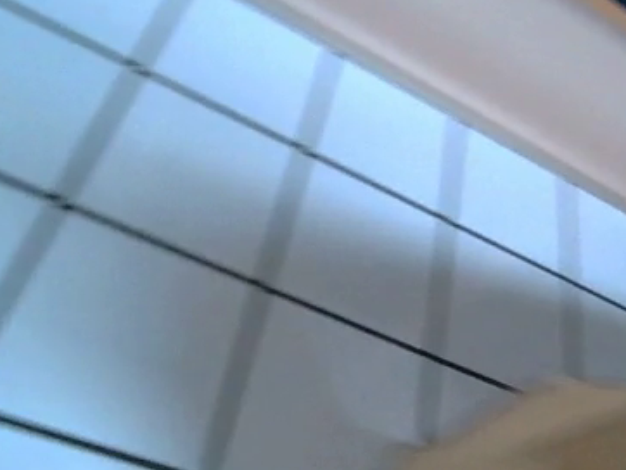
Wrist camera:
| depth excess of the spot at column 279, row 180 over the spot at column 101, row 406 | 10.5 centimeters |
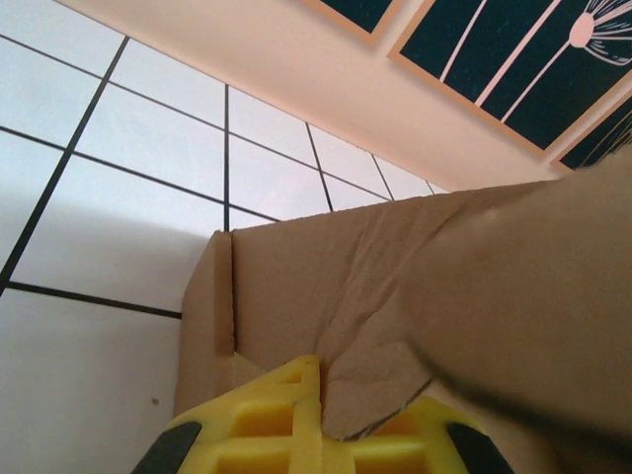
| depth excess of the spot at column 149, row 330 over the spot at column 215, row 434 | 12.0 centimeters |
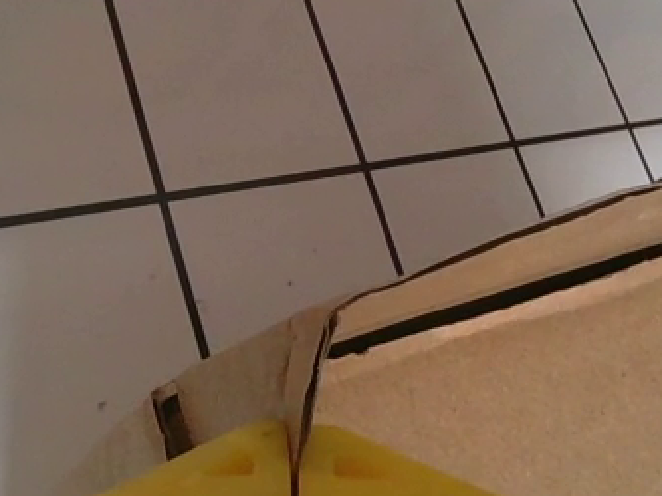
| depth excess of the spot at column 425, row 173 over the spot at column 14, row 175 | 10.3 centimeters |
